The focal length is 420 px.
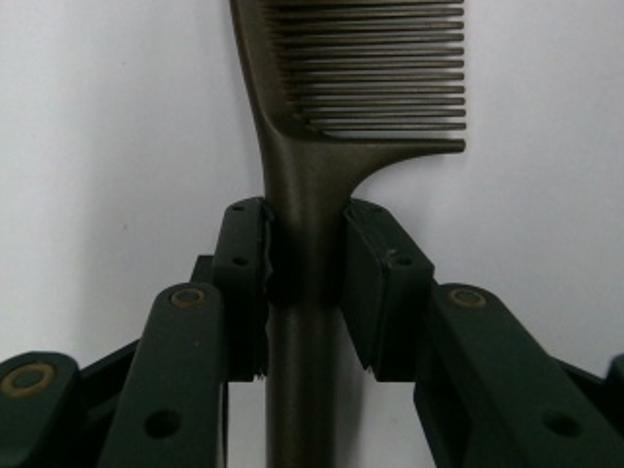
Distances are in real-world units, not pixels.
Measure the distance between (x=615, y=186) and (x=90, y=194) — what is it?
0.434ft

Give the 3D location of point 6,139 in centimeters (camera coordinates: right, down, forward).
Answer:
(-8.5, -2.7, 11.1)

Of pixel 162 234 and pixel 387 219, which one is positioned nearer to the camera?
pixel 387 219

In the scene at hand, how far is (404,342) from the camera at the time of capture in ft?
0.257

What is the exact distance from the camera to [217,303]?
2.72 inches

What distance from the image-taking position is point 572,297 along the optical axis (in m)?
0.111

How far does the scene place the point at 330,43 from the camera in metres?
0.086

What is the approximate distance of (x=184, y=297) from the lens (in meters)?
0.071

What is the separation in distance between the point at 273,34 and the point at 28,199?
85mm

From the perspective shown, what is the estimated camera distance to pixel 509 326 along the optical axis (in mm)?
67

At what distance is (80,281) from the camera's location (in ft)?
0.391

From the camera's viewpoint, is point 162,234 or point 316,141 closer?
point 316,141

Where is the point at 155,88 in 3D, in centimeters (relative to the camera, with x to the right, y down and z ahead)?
(-4.0, -3.7, 10.5)

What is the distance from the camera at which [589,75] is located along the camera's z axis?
100 millimetres

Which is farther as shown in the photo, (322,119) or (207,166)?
(207,166)

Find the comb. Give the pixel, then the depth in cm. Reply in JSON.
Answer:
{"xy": [350, 88], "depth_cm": 8.8}

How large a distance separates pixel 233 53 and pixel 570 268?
9.8cm

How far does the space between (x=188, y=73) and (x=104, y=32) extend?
24 millimetres
